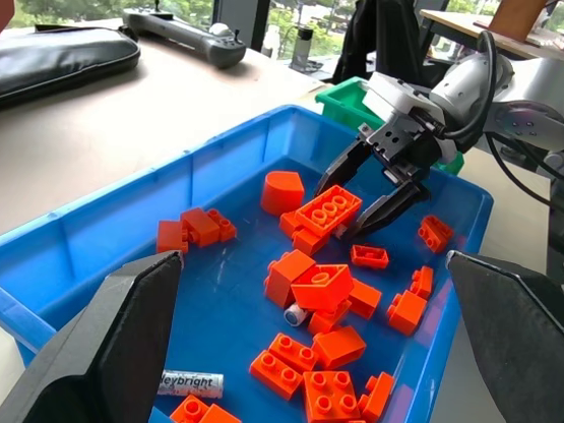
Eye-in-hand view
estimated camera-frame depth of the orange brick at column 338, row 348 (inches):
9.9
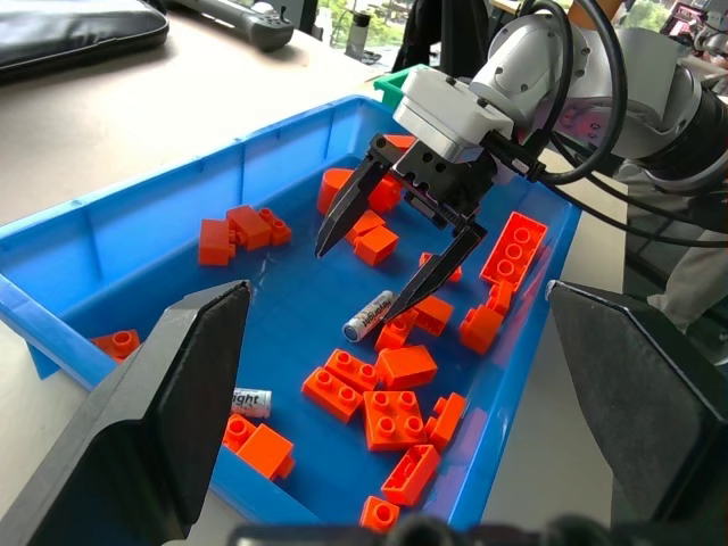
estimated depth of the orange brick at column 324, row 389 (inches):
9.0
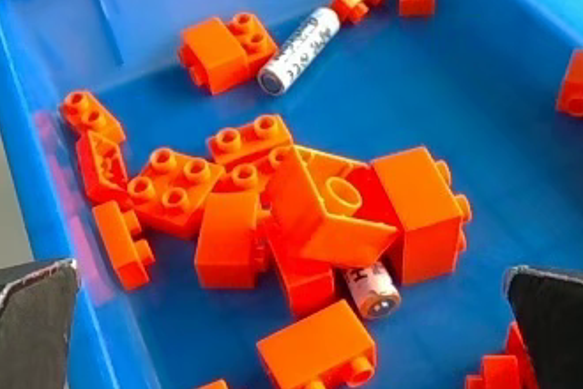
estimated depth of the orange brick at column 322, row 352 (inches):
7.7
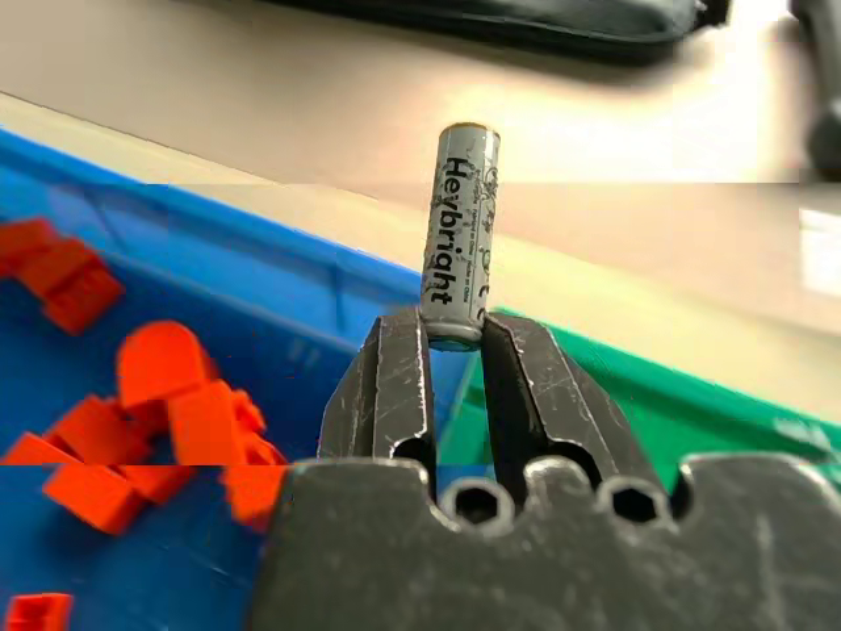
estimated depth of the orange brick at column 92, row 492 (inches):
7.3
